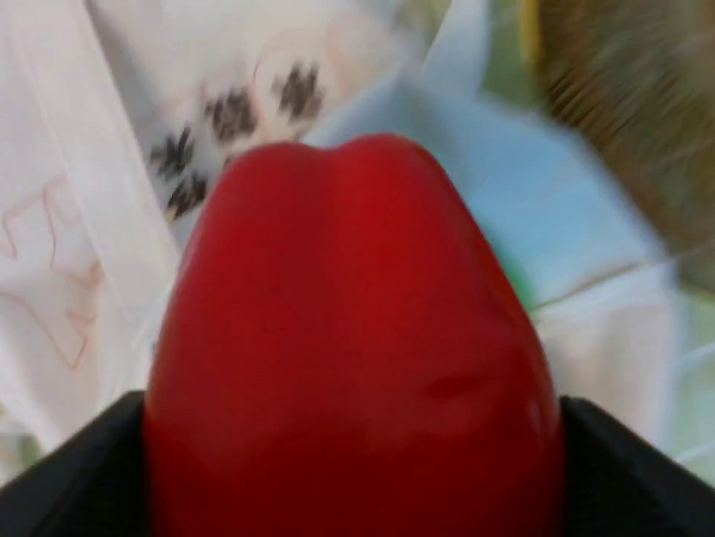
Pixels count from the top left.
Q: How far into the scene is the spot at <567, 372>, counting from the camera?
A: About 259 millimeters from the camera.
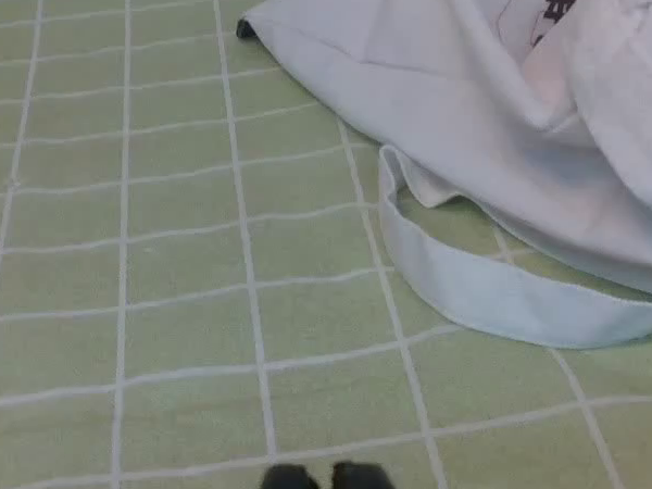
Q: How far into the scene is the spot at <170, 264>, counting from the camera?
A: About 364 millimeters from the camera.
